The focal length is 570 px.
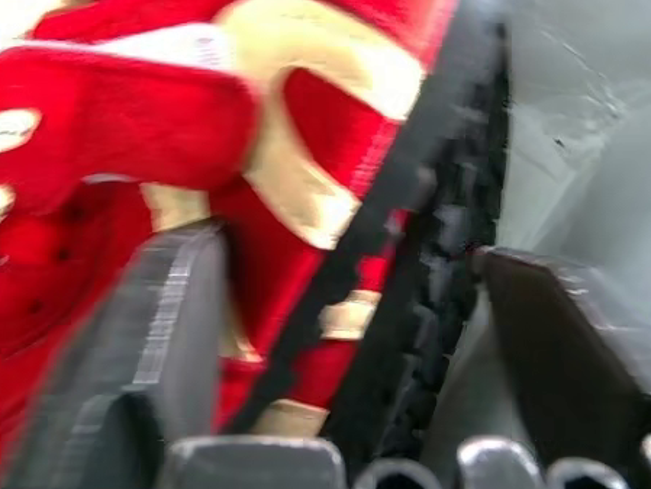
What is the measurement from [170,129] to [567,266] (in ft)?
0.218

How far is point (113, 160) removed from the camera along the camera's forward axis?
100mm

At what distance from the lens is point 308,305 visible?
0.102m

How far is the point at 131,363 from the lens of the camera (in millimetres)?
62

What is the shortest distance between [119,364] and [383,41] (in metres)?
0.060

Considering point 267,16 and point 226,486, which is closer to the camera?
point 226,486

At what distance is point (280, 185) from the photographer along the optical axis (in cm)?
9.3

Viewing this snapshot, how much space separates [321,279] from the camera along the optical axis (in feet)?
0.332

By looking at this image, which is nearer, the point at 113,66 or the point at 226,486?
the point at 226,486

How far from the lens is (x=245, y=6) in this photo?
9.1cm

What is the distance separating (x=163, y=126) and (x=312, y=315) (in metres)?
0.042

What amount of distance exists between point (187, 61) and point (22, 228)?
5.1 centimetres

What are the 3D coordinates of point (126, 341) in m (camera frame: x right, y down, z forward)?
(-0.022, 0.011, 0.064)

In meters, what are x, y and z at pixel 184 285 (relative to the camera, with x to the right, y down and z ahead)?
(-0.018, 0.005, 0.073)

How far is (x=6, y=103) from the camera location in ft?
0.312

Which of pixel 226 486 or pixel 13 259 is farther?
pixel 13 259

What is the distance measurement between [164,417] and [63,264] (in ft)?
0.224

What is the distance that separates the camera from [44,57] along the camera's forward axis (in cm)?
9.2

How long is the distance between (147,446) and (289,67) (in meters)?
0.059

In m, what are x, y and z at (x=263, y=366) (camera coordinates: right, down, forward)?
(-0.011, 0.022, 0.104)

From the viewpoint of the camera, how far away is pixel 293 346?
0.344 feet
